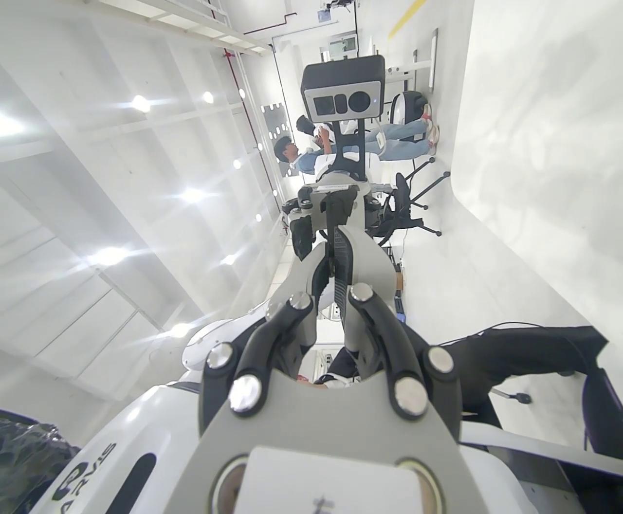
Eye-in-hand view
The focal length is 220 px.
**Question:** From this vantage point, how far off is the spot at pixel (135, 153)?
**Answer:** Depth: 310.0cm.

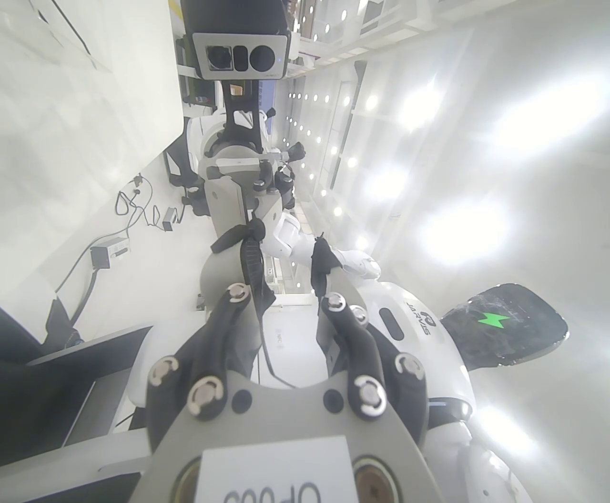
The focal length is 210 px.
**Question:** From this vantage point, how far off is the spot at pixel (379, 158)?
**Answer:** Depth: 480.4cm.

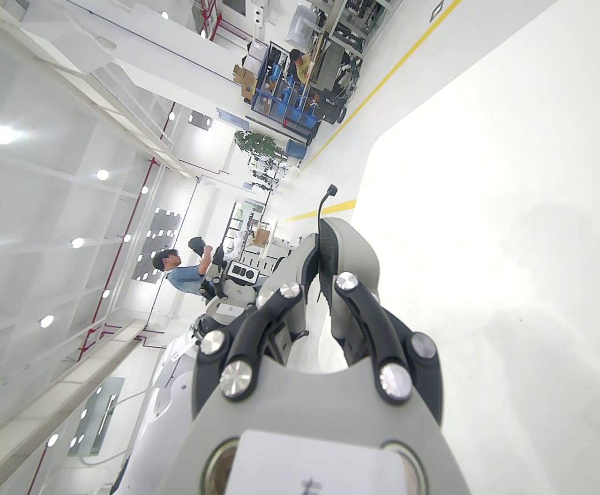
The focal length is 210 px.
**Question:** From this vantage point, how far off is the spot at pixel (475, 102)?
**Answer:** Depth: 30.2cm.

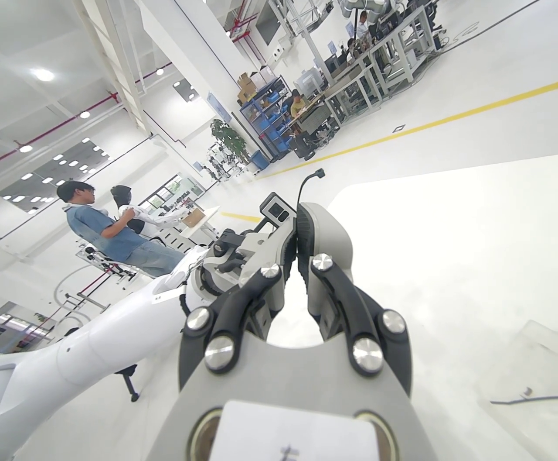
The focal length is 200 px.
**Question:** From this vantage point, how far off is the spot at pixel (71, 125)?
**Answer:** Depth: 485.7cm.

